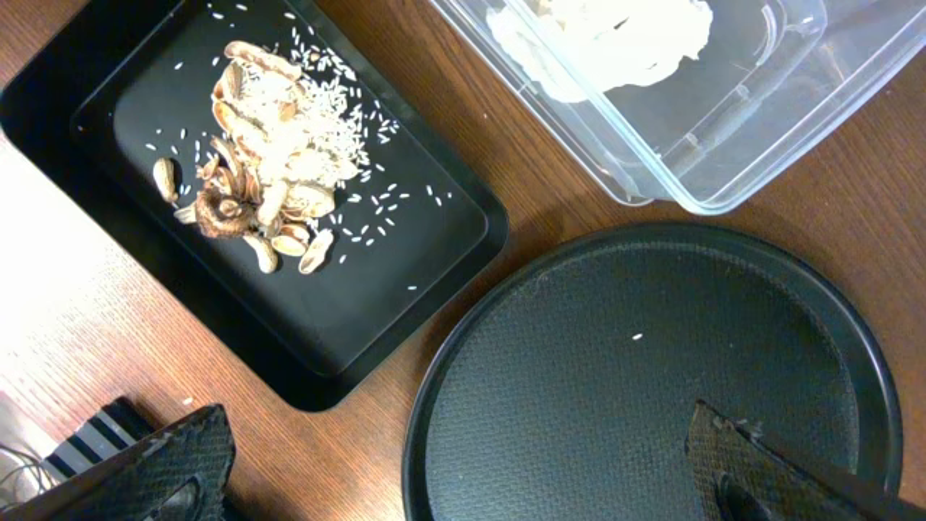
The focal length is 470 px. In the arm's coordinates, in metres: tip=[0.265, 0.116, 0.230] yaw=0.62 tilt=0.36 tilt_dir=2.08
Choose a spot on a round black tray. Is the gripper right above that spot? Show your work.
Round black tray: pixel (667, 316)
Where the gripper would land: (449, 279)
Offset right in the picture ≈ 0.160 m
Offset up in the picture ≈ -0.028 m
Picture right, in the arm's axes = (cos(yaw), sin(yaw)) = (cos(0.62), sin(0.62)) = (0.814, 0.581)
Picture up, in the arm's axes = (-sin(yaw), cos(yaw)) = (-0.581, 0.814)
Move = offset right × picture right + offset up × picture up = 0.160 × (0.814, 0.581) + (-0.028) × (-0.581, 0.814) = (0.147, 0.070) m
Goal = tip + move = (0.265, 0.116) + (0.147, 0.070) = (0.412, 0.186) m
Length of the move = √(0.147² + 0.070²) = 0.163 m
Lined up (within 0.02 m)? 0.163 ≥ 0.02, so no
